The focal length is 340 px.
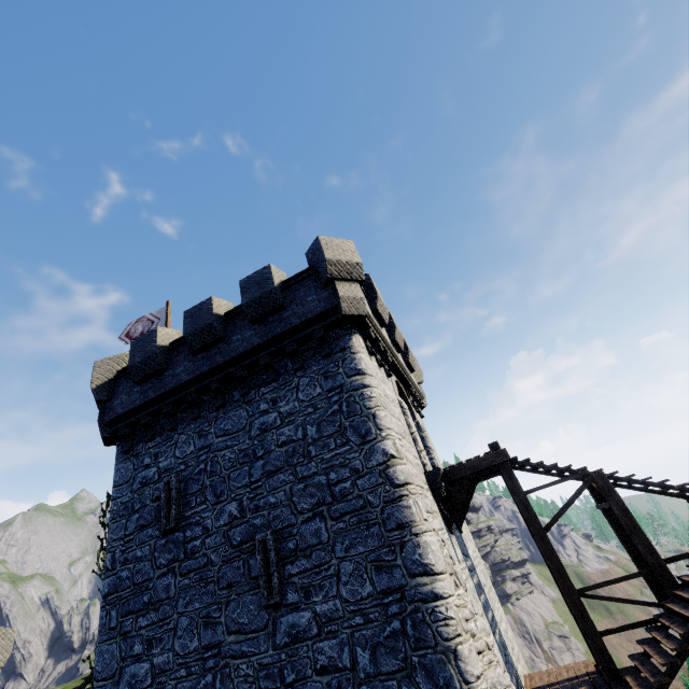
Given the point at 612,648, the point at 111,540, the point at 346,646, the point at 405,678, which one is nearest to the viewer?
the point at 405,678

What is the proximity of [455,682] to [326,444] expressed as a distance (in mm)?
5263

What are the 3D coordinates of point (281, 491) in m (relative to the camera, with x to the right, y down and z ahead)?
(-1.69, 3.95, 9.26)

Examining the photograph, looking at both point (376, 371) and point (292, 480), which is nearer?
point (292, 480)

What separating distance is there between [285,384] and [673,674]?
10914mm

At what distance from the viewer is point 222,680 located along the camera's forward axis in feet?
25.7

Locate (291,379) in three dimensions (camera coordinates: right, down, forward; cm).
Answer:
(-166, 109, 1074)

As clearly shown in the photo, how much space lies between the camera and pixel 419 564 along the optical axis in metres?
7.32

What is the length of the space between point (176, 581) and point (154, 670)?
183cm

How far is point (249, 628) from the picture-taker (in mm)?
8094

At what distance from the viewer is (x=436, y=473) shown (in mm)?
10461

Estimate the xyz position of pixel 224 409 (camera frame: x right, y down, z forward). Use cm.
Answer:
(-393, 213, 1127)

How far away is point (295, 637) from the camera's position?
764 centimetres

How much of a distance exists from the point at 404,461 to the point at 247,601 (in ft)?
16.7

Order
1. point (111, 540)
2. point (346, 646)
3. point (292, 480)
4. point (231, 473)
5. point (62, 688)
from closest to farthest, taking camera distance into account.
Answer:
point (346, 646) → point (292, 480) → point (231, 473) → point (111, 540) → point (62, 688)

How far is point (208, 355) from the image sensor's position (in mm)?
11969

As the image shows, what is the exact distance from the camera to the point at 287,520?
8.84m

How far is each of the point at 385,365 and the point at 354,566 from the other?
22.1 feet

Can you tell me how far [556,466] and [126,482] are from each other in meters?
14.0

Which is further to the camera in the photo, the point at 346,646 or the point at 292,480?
the point at 292,480

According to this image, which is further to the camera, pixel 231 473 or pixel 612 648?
pixel 612 648

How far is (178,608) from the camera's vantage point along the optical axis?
353 inches

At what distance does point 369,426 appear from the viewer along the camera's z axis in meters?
9.08
